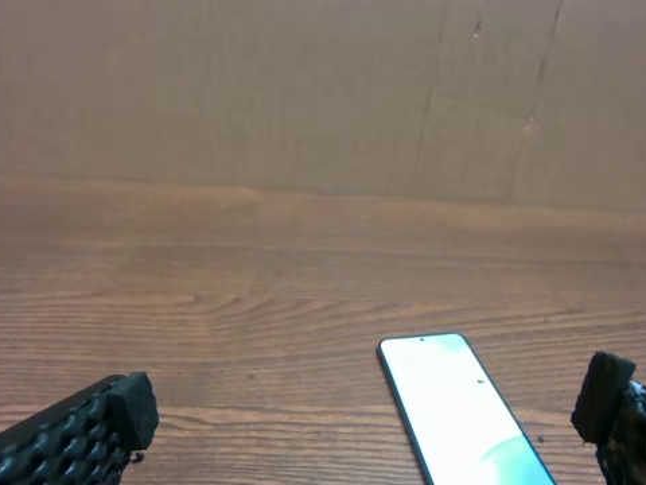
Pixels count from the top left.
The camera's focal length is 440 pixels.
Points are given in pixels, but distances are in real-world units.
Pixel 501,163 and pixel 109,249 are 50.3 centimeters apart.
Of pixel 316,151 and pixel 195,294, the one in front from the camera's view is pixel 195,294.
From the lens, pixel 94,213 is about 52.5 centimeters away.
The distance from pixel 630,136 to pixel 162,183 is 65.3 centimeters.
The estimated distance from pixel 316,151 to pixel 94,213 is 27.8 centimeters.
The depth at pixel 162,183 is 59.7 centimeters.
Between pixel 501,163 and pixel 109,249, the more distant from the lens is pixel 501,163.
